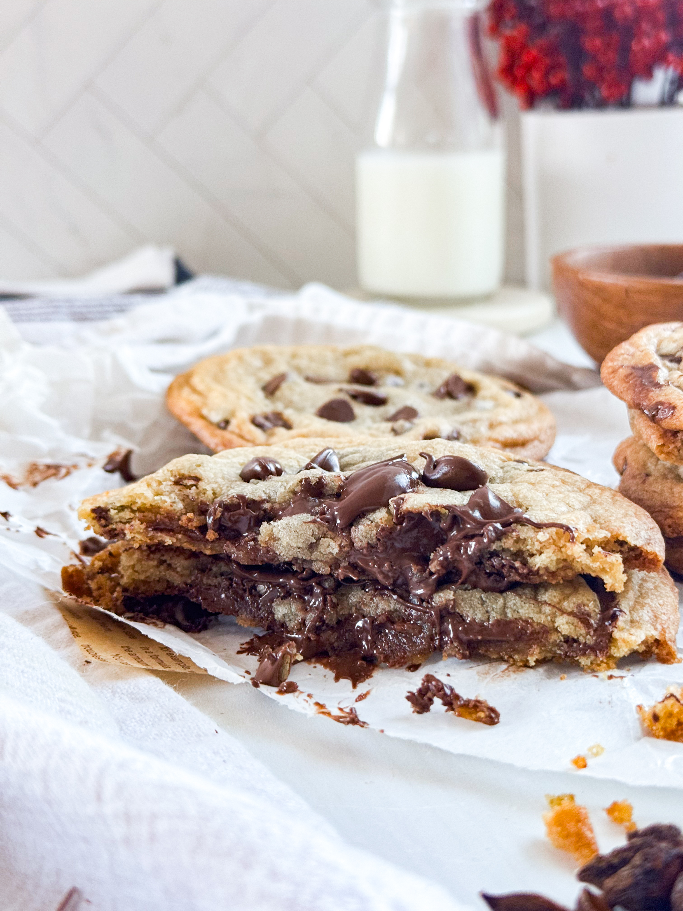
Between point (540, 530) and point (278, 390), the one that comes first in depth is point (540, 530).
Between the cookie crumb at (450, 701) and the brown paper scrap at (121, 641), the distance is 0.066 m.
In this image, the depth of point (151, 590) is roughly 0.275 m.
